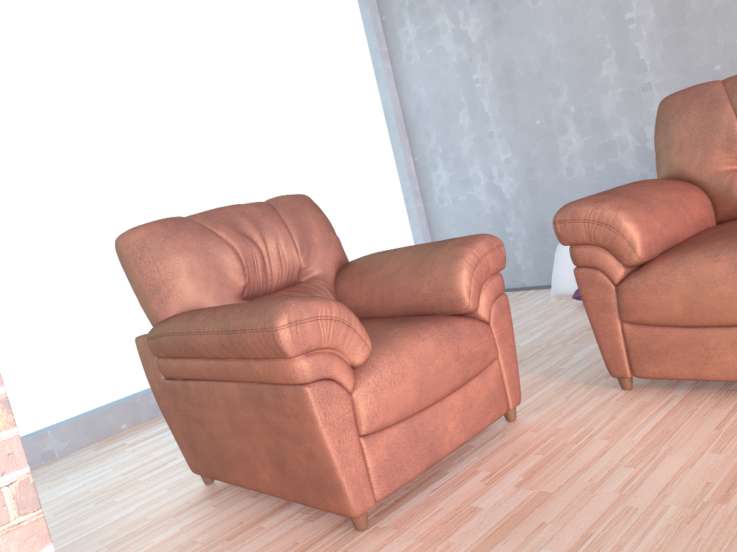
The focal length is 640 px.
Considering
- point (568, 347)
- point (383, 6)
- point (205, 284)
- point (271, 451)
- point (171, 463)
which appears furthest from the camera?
point (383, 6)

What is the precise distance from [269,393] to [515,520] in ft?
2.20

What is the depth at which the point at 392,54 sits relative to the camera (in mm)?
4698

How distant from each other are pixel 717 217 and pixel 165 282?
6.47 feet

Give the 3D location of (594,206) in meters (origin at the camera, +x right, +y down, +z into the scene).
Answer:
(0.72, -0.22, 2.04)

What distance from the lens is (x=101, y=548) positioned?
189 cm

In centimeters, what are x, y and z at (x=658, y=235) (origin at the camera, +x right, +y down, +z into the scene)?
(92, -13, 203)

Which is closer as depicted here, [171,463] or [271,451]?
[271,451]

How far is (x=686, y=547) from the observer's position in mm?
1250

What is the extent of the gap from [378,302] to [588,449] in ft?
2.67

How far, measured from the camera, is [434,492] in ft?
5.69

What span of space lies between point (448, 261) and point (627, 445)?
73 cm

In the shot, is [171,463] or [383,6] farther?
[383,6]

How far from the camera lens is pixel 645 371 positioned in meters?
2.04

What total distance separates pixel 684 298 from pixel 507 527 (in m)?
0.89

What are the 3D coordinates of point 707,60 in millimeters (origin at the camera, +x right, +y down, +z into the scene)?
(1730, -1099, 3254)

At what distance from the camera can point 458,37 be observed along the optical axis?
14.0ft

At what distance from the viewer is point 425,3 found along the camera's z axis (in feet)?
14.4

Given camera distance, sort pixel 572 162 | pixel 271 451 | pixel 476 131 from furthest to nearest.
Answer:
pixel 476 131 > pixel 572 162 > pixel 271 451

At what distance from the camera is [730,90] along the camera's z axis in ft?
7.81

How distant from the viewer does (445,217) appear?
4719 mm

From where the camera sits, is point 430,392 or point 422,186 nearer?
point 430,392

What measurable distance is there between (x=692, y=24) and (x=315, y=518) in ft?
10.0
